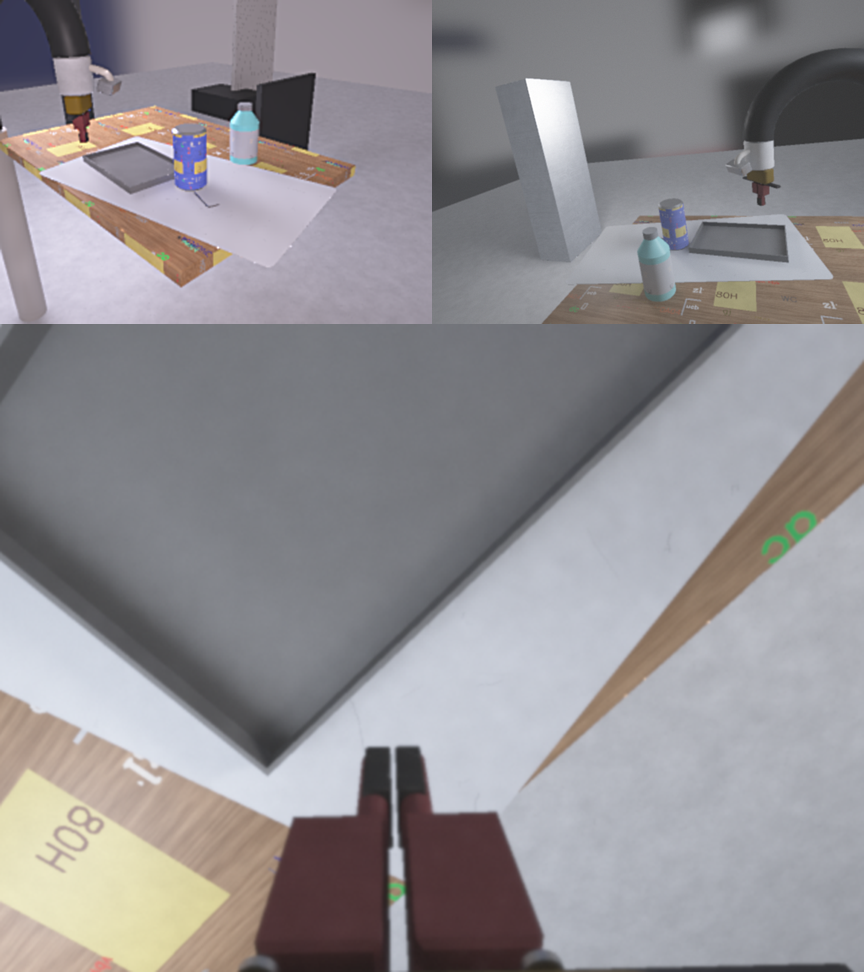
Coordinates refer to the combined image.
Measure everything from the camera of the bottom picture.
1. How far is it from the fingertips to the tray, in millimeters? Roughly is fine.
105
